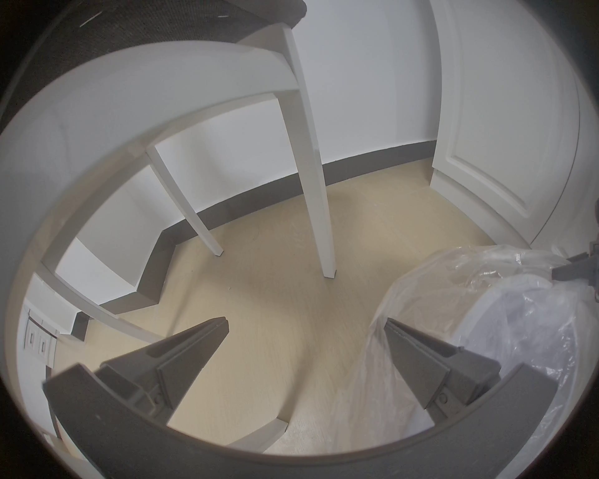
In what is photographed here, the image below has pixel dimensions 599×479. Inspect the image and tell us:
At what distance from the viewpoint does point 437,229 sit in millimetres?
374

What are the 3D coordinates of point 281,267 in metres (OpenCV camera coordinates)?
(-0.046, 0.073, 0.422)

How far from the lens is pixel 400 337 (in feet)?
0.21

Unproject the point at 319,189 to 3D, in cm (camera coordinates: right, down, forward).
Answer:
(2.7, -6.7, 20.4)

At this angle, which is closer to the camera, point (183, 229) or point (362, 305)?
point (362, 305)

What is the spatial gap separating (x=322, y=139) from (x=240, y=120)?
278mm

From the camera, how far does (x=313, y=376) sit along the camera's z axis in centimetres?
23.9

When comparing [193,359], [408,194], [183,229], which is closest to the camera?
[193,359]

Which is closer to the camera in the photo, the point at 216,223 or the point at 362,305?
the point at 362,305

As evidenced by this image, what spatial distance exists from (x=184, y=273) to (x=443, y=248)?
802 mm

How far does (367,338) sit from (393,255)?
0.21m

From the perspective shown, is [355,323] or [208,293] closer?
[355,323]

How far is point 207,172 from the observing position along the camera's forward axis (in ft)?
1.56

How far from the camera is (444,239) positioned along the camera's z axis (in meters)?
0.35

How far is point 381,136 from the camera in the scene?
1.742ft

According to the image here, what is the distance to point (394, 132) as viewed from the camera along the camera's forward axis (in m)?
0.53

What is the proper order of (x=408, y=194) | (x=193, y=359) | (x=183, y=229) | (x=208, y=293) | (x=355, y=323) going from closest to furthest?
1. (x=193, y=359)
2. (x=355, y=323)
3. (x=208, y=293)
4. (x=408, y=194)
5. (x=183, y=229)

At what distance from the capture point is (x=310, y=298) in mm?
347

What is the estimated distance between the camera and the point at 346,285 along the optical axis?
0.35 meters

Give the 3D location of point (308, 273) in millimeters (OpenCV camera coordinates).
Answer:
(25, 83, 392)

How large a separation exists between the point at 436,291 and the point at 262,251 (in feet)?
1.50

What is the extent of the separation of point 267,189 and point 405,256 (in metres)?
0.50
